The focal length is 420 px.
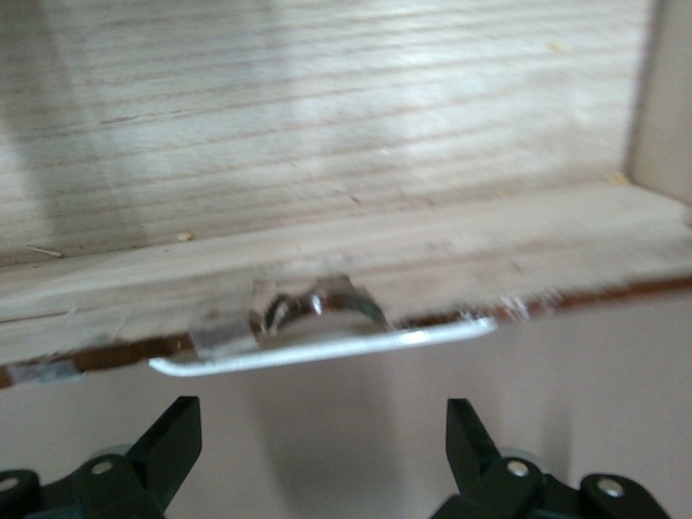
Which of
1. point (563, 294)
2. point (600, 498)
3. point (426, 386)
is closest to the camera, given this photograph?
point (600, 498)

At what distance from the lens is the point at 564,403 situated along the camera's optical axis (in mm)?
421

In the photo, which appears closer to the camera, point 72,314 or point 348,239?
point 72,314

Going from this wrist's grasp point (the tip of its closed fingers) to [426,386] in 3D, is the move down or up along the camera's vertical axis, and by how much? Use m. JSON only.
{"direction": "down", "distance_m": 0.058}

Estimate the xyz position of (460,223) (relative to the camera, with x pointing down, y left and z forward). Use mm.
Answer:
(-20, -55, 208)

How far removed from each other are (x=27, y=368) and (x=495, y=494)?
151 millimetres

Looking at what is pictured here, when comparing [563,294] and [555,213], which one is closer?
[563,294]

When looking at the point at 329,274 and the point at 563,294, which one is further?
the point at 329,274

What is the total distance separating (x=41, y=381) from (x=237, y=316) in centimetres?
7.1

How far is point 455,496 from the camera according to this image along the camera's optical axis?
87 millimetres

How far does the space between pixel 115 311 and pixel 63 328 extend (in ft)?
0.060

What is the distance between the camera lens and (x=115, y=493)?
0.094m

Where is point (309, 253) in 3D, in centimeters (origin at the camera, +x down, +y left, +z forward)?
(-0.5, 1.8, 19.5)

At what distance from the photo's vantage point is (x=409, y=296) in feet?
0.505

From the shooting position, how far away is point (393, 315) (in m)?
0.145

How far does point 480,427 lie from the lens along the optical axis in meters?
0.130

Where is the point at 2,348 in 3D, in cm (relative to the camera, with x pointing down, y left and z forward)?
(3.0, 12.5, 15.0)

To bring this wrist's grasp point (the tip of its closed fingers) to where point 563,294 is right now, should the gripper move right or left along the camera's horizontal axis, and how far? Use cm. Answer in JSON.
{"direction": "right", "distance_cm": 8.5}

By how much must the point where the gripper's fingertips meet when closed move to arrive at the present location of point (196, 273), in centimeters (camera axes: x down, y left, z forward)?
(-5.8, 5.8, 2.3)

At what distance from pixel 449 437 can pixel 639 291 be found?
8.5cm

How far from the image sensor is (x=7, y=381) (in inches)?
5.72

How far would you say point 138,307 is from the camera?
0.540 ft

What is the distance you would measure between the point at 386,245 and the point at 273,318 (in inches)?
2.63

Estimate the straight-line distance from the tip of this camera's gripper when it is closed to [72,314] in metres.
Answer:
0.108

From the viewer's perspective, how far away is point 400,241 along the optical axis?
0.641ft

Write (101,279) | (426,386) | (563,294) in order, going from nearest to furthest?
(563,294) → (101,279) → (426,386)

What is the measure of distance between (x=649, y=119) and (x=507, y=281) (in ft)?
0.420
